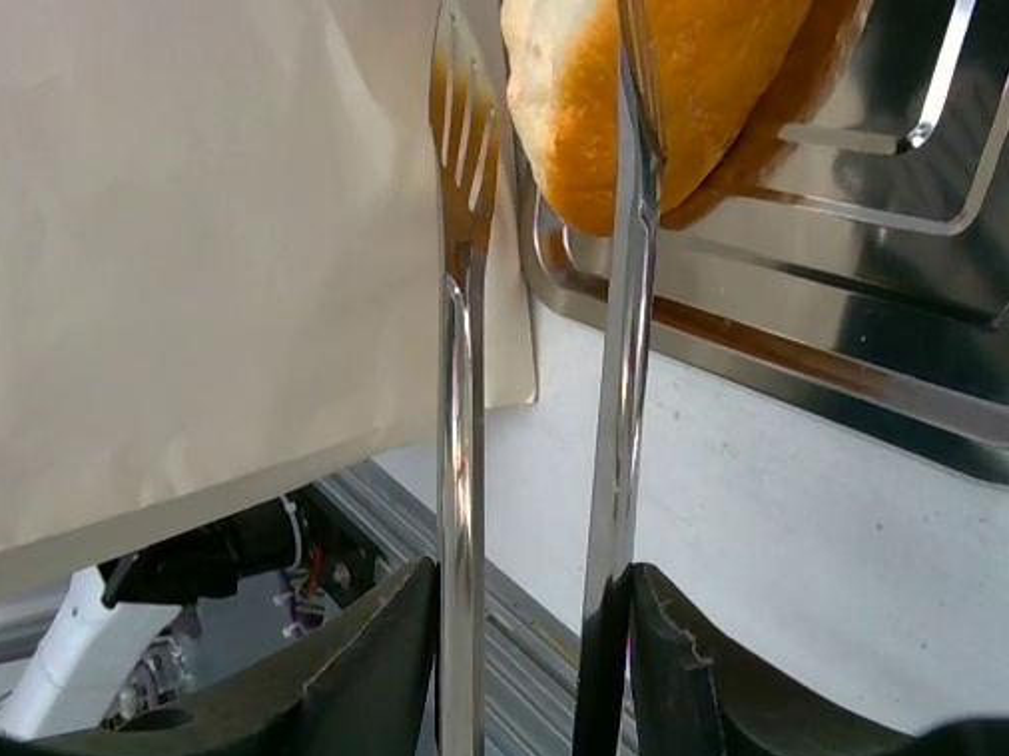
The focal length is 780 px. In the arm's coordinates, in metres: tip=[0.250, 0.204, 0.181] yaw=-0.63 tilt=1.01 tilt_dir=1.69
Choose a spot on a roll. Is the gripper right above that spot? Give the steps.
Roll: pixel (684, 80)
Where the gripper would land: (531, 577)
Gap right in the picture: about -0.066 m (measured in the arm's xy plane; from this camera angle, the point appears right of the landing spot)
Gap up in the picture: about 0.124 m
Picture right, in the arm's axes = (cos(yaw), sin(yaw)) = (cos(-0.63), sin(-0.63)) = (0.808, -0.589)
Picture up, in the arm's axes = (-sin(yaw), cos(yaw)) = (0.589, 0.808)
Move = gap right * picture right + gap up * picture up = -0.066 * (0.808, -0.589) + 0.124 * (0.589, 0.808) = (0.020, 0.139) m
Goal = tip + move = (0.250, 0.204) + (0.020, 0.139) = (0.270, 0.343) m
Length of the move = sqrt(0.020^2 + 0.139^2) = 0.140 m
Lined up (within 0.02 m)? 0.140 >= 0.02, so no
